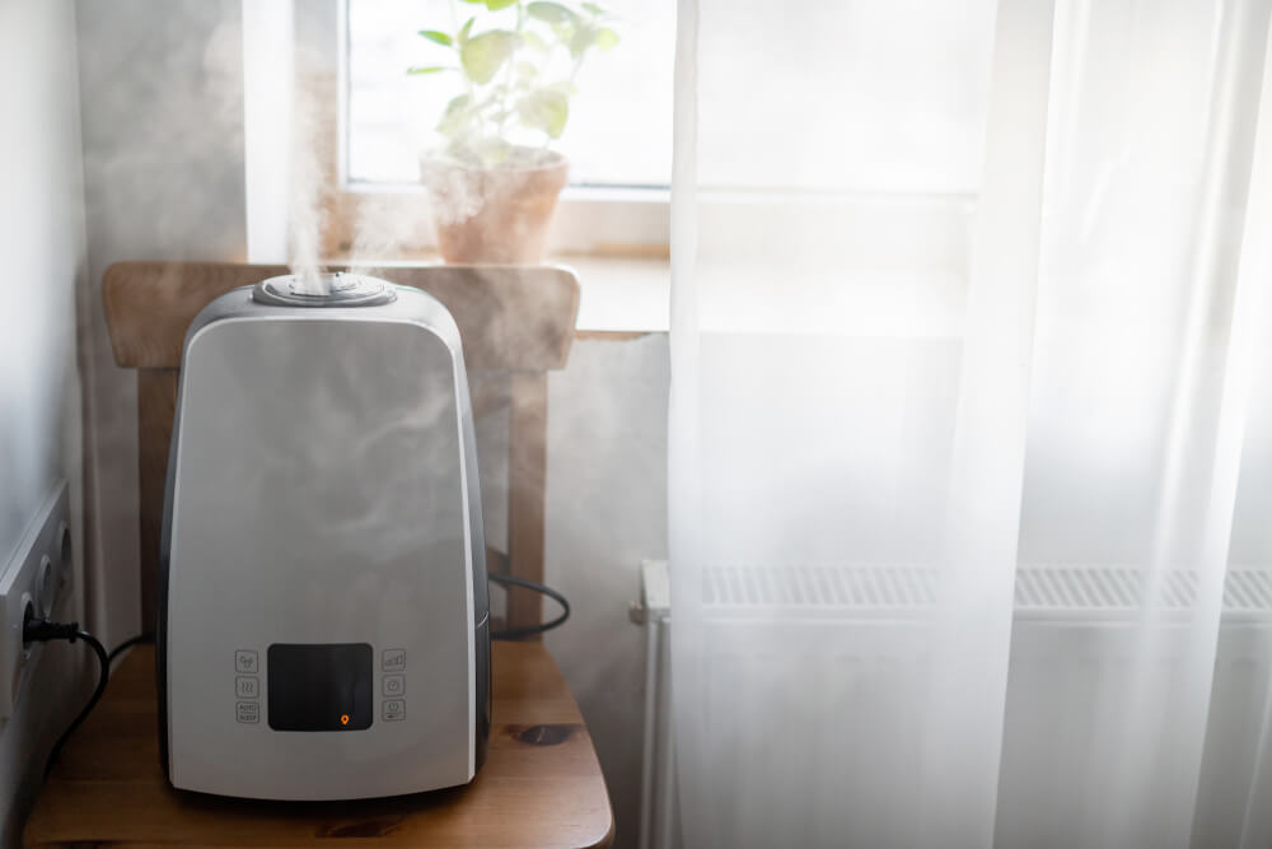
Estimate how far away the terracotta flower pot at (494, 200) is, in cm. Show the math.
Opposite edges: (422, 177), (567, 177)
Real span ≈ 14.8 cm
Span in pixels = 567 - 422 = 145 px
Focal length ≈ 1130 px
Depth = focal length × real span / span in pixels = 1130 × 14.8 / 145 = 115.3 cm
